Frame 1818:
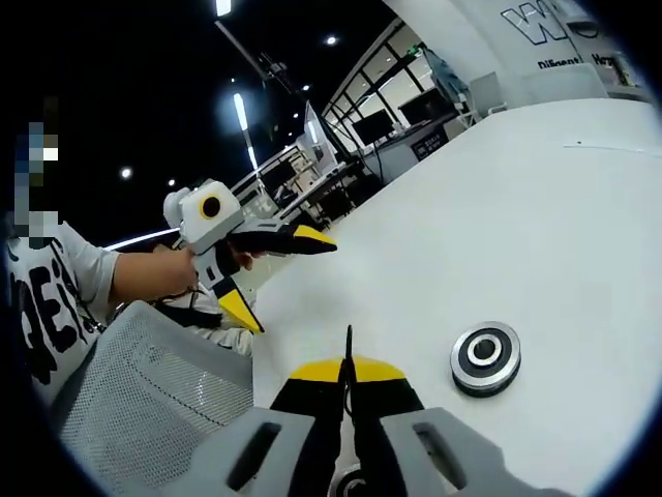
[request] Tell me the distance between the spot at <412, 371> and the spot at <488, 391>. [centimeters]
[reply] 6.0
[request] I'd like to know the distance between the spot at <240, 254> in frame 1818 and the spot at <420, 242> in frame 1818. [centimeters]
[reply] 22.9
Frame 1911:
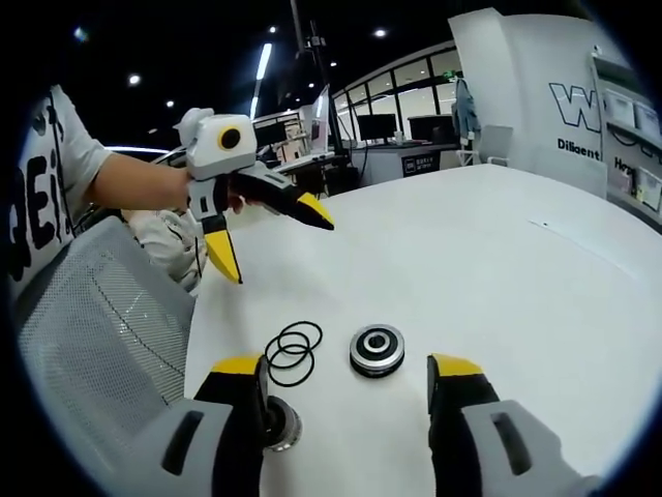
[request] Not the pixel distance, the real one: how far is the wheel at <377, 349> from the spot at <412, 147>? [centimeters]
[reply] 213.5
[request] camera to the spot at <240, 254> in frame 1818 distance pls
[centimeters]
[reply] 26.4
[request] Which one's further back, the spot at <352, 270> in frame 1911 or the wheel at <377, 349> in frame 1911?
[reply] spot at <352, 270> in frame 1911
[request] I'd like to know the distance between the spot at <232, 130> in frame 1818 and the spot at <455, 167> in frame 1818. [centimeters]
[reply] 395.4
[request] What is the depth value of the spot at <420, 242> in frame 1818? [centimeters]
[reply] 25.7
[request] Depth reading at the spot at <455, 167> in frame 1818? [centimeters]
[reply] 39.8
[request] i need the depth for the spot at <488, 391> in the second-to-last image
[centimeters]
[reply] 7.8
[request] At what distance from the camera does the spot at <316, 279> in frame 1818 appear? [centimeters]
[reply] 36.0
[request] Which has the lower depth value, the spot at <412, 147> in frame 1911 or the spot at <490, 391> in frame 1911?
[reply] spot at <490, 391> in frame 1911
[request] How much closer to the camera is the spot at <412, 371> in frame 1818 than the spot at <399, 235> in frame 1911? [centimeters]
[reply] 20.7
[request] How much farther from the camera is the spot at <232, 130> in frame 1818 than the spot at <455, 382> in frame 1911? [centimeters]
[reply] 299.3
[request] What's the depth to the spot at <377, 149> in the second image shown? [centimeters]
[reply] 206.7
